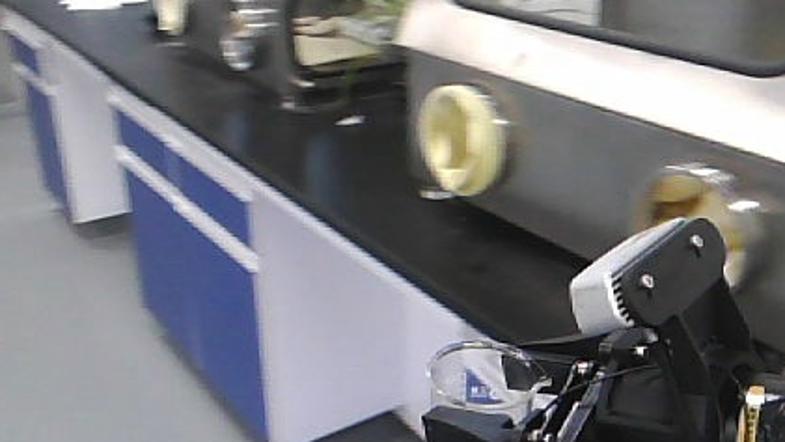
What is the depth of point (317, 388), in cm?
196.2
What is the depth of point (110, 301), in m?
2.798
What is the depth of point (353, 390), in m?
2.028
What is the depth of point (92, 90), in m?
2.847
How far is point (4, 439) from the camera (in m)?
2.190
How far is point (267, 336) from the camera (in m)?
1.842
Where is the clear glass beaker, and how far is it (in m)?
(517, 375), 0.483 m
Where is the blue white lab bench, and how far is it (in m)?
(308, 248), 1.818 m
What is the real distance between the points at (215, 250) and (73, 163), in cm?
139.9
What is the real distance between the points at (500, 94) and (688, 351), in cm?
90.0
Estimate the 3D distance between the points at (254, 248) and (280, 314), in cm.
16.6
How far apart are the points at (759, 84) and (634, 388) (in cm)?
62.6
